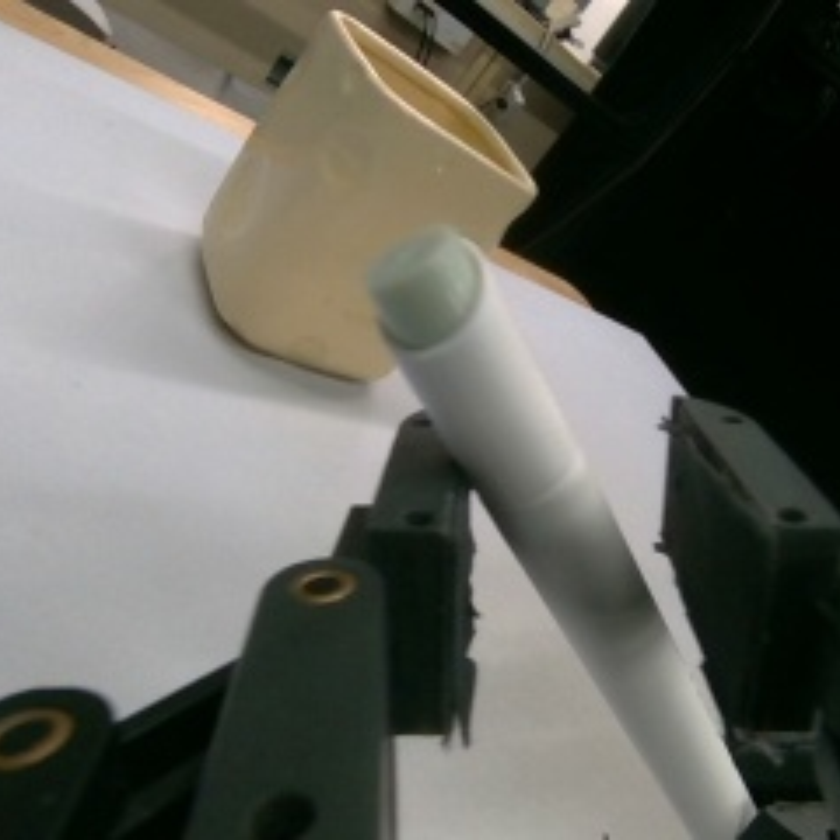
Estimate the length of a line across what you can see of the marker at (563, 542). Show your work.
Actual size ≈ 1.2 cm
Opposite edges: (524, 562), (611, 518)
Size in pixels = sqrt((611 - 524)^2 + (562 - 518)^2) = 97 px
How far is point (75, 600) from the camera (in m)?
0.174
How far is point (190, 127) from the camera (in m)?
0.400
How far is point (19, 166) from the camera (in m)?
0.277
